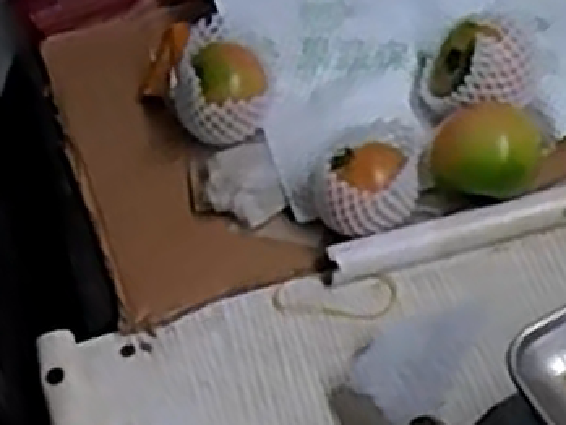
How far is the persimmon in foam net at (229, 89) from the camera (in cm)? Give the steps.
Edge pixels: (244, 28), (200, 143)
True size ≈ 6.9 cm
Apparent size = sqrt((244 - 200)^2 + (143 - 28)^2) = 123 px
Focal length ≈ 1120 px
Depth = focal length * true size / apparent size = 1120 * 6.9 / 123 = 62.8 cm
